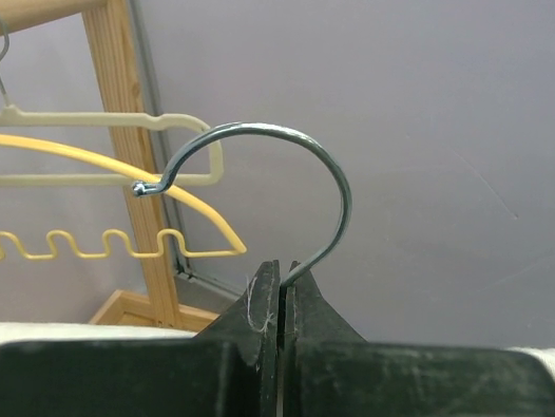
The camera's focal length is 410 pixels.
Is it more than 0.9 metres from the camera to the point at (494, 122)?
No.
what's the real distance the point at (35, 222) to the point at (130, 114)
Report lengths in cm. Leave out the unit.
36.9
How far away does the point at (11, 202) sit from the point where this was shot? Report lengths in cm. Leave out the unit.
57.7
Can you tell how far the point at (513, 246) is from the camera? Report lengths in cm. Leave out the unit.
53.3
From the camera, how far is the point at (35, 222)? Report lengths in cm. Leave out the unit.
61.5
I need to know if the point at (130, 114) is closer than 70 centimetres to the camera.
Yes.
